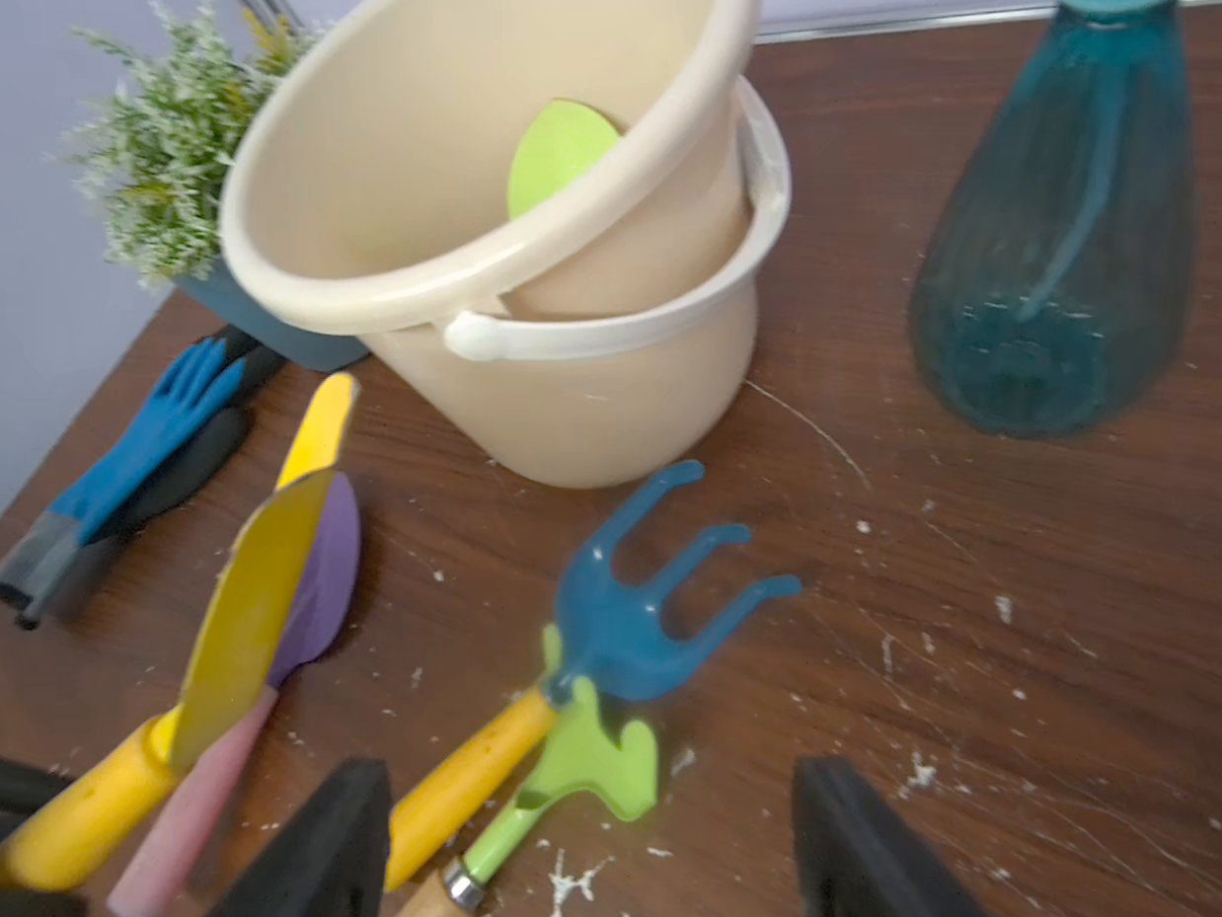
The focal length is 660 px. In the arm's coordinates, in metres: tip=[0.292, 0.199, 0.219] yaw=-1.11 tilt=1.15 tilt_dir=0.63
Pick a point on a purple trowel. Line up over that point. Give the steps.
Purple trowel: at (330, 579)
Going straight down, the gripper lands at: (752, 898)
Error right in the picture ≈ -0.216 m
Error up in the picture ≈ 0.147 m
Picture right, in the arm's axes = (cos(yaw), sin(yaw)) = (cos(-1.11), sin(-1.11)) = (0.445, -0.896)
Picture up, in the arm's axes = (-sin(yaw), cos(yaw)) = (0.896, 0.445)
Move = error right × picture right + error up × picture up = -0.216 × (0.445, -0.896) + 0.147 × (0.896, 0.445) = (0.036, 0.259) m
Target = tip + move = (0.292, 0.199) + (0.036, 0.259) = (0.328, 0.458) m
Length of the move = √(0.036² + 0.259²) = 0.261 m
Lined up before moving (within 0.02 m)? 0.261 ≥ 0.02, so no
